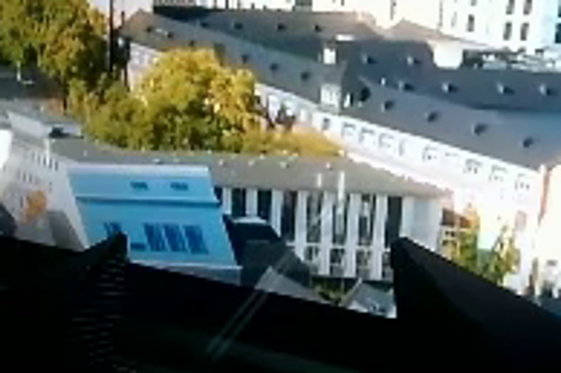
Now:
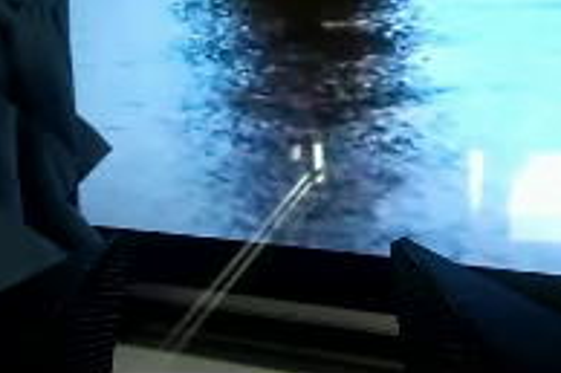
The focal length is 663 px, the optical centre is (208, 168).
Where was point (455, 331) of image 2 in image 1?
on the gripper
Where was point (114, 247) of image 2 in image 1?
on the gripper
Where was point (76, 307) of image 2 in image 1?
on the gripper
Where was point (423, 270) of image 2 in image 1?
on the gripper
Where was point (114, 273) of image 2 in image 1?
on the gripper
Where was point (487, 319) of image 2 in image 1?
on the gripper
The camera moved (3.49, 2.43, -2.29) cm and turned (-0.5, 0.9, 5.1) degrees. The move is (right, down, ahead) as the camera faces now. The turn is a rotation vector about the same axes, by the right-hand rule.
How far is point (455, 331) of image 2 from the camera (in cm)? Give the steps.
In image 1: it moves with the camera, so can't triangulate
Depth by eye ≈ 12.6 cm
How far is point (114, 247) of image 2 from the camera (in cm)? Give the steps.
In image 1: it moves with the camera, so can't triangulate
Depth by eye ≈ 15.8 cm
